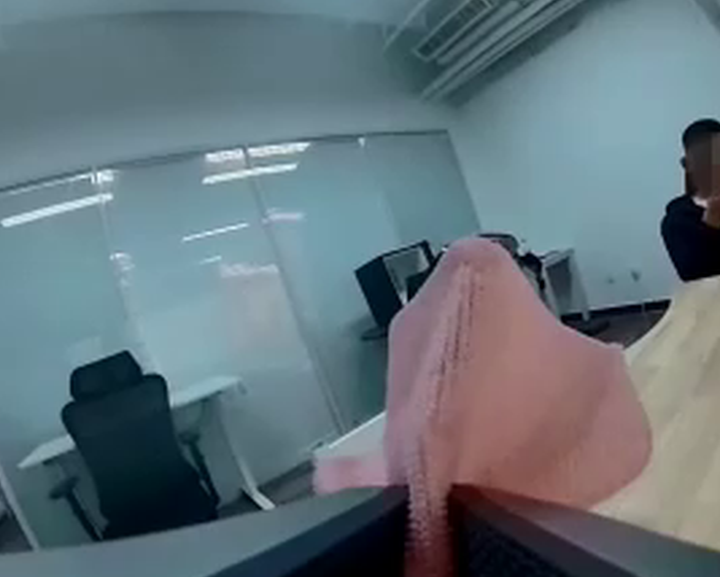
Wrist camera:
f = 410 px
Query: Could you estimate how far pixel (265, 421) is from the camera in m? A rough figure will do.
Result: 2.8
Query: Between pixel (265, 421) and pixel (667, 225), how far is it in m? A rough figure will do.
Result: 2.7
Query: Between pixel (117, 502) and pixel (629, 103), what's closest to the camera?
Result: pixel (117, 502)
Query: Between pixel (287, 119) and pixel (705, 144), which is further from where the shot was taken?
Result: pixel (287, 119)
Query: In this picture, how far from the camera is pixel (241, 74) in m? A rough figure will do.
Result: 3.1
